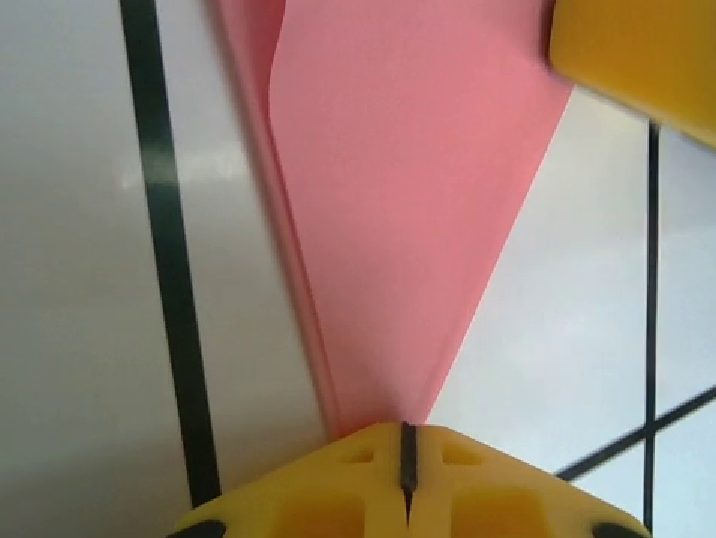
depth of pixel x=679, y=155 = 12.5 centimetres.
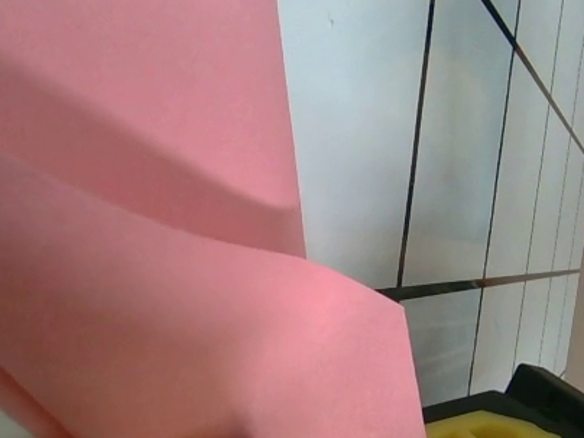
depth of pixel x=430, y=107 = 17.3 centimetres.
